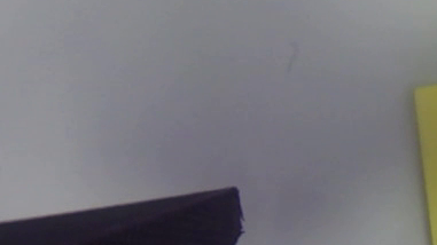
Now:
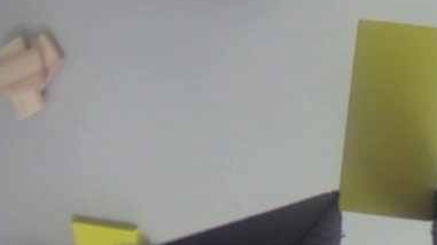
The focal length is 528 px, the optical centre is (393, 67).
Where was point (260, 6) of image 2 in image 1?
out of view
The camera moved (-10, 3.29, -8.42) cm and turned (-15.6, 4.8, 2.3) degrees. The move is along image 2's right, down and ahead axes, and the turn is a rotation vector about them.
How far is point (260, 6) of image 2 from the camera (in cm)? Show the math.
Match in image 1: out of view, so can't triangulate
Depth by eye: about 22.3 cm
